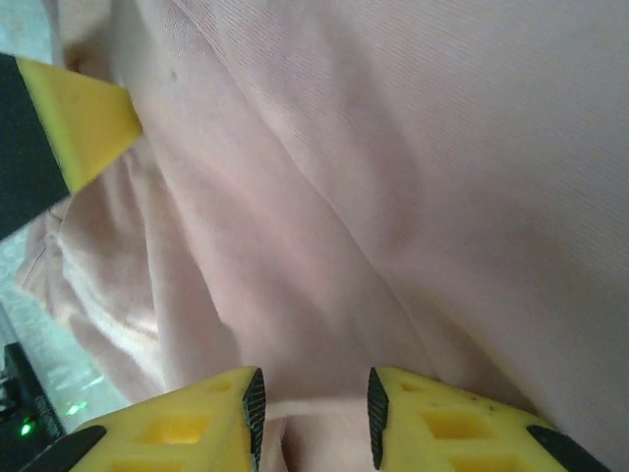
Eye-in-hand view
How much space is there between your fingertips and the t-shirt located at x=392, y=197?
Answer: ~4.9 centimetres
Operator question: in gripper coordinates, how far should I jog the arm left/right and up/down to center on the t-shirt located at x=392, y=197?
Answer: 1.5 centimetres right, 4.6 centimetres up
